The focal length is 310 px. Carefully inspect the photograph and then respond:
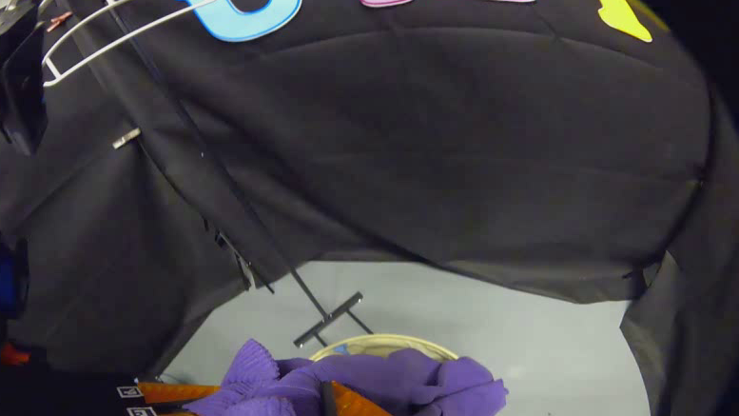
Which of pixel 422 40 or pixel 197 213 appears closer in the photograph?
pixel 422 40

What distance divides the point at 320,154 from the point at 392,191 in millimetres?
232

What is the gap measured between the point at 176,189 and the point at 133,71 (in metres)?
0.580

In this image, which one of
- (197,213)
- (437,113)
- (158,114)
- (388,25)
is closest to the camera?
(388,25)

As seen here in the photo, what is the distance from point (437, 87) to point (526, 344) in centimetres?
83.8

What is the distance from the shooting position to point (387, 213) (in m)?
0.928

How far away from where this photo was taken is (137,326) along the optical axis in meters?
0.985

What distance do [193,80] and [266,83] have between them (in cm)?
25.7

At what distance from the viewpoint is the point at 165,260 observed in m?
1.063

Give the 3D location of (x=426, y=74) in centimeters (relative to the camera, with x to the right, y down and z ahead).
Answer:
(13.1, -31.6, 57.6)

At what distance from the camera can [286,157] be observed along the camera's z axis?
2.877 ft

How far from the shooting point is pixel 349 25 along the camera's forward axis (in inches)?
20.59

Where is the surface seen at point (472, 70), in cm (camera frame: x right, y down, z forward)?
(21.7, -31.3, 53.1)

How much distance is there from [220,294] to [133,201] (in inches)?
27.85

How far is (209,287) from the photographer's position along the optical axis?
1282 mm

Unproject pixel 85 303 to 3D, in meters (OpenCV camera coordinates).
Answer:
(-1.143, 0.401, 0.769)

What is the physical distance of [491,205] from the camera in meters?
0.785

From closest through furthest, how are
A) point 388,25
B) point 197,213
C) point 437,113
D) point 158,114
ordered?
point 388,25 → point 437,113 → point 158,114 → point 197,213

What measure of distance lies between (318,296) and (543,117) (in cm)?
110.3

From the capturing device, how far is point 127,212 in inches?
35.04

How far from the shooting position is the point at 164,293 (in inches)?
42.75

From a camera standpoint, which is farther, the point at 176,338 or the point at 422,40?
the point at 176,338

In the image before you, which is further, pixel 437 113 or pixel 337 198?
pixel 337 198
